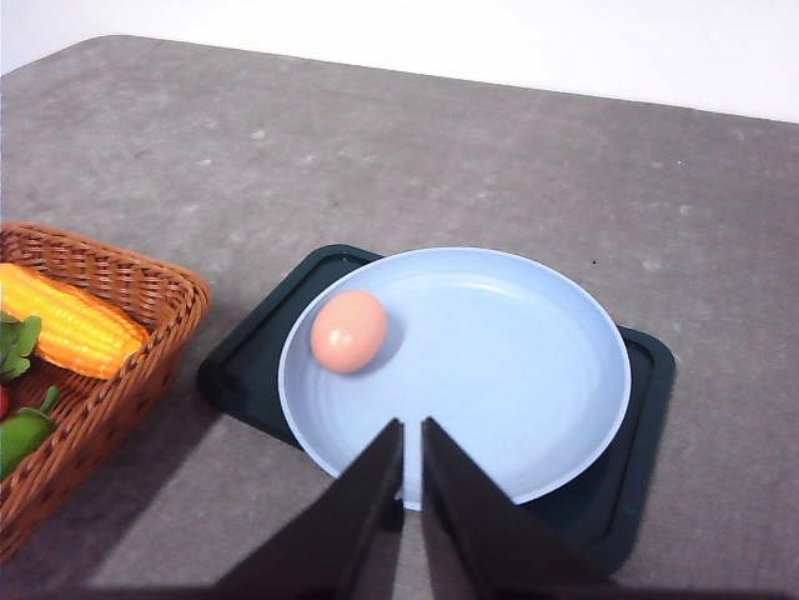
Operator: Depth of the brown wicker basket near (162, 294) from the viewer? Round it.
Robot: 14 in
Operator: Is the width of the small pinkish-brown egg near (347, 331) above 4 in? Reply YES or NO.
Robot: NO
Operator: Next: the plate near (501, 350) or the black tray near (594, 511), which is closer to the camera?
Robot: the black tray
